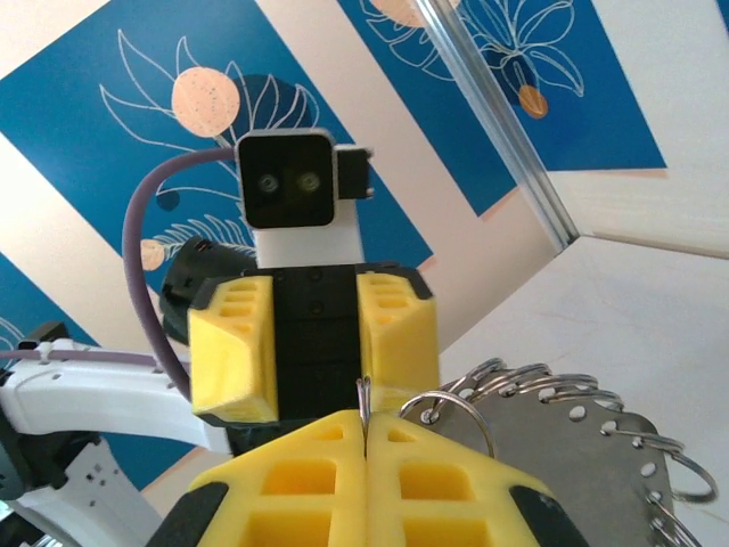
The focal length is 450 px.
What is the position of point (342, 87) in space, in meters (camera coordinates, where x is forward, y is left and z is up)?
(0.732, 0.033, 0.306)

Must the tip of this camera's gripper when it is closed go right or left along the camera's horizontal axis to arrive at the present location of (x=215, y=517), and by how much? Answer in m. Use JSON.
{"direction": "left", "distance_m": 0.020}

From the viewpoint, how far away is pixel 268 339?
0.148 m

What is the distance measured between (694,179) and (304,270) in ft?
1.879

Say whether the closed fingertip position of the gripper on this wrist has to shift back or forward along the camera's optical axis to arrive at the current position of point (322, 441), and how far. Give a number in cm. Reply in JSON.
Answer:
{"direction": "back", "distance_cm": 1.7}

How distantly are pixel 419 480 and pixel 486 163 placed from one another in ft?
2.656

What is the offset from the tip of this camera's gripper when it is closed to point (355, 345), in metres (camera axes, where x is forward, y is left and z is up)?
(0.104, 0.004, 0.002)

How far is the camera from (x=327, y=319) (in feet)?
0.646

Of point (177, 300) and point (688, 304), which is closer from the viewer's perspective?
point (177, 300)

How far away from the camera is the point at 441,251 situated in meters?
0.828

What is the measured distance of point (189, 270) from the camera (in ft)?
0.870

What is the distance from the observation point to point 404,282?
0.546 ft

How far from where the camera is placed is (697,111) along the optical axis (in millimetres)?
485

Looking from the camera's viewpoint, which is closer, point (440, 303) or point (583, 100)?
point (583, 100)

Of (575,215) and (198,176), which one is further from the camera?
(575,215)

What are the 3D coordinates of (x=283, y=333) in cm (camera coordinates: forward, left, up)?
(19.5, 3.5, -2.6)

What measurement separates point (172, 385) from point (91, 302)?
1.616 ft

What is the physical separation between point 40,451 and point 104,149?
472 mm

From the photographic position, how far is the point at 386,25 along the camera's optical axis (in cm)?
72.8

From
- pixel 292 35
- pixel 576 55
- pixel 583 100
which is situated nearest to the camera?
pixel 576 55

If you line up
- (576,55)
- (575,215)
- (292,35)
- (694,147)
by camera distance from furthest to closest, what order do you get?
(575,215), (292,35), (576,55), (694,147)

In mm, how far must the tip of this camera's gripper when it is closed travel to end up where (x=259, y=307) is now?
67

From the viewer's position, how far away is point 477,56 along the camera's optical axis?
0.741 m

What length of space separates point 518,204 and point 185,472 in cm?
78.5

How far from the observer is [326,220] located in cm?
20.1

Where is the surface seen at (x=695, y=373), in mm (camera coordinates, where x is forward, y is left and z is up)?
(468, -352, -105)

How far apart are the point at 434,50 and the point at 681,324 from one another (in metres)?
0.556
